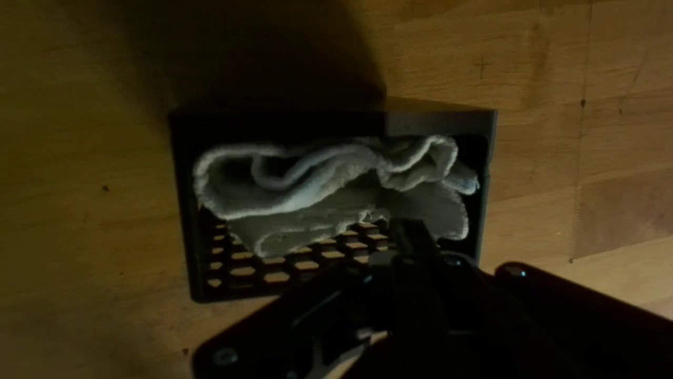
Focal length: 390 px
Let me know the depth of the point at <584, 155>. The camera is 13.7 inches from the point at <584, 155>.
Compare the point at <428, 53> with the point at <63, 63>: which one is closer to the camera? The point at <63, 63>, it seems.
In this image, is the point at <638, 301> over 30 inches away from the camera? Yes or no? No
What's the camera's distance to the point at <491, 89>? That's 12.1 inches.
